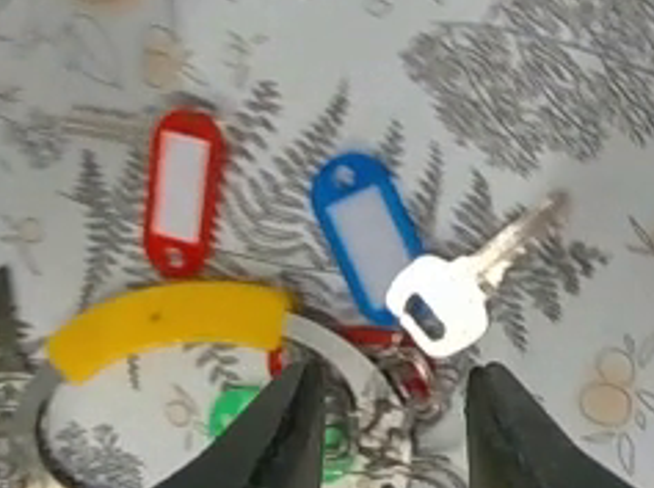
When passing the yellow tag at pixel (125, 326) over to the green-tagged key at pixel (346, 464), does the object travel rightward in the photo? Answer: Yes
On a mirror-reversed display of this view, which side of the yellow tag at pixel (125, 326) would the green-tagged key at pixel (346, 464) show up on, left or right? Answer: Left
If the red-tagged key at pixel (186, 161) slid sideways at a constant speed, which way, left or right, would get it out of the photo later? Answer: Right
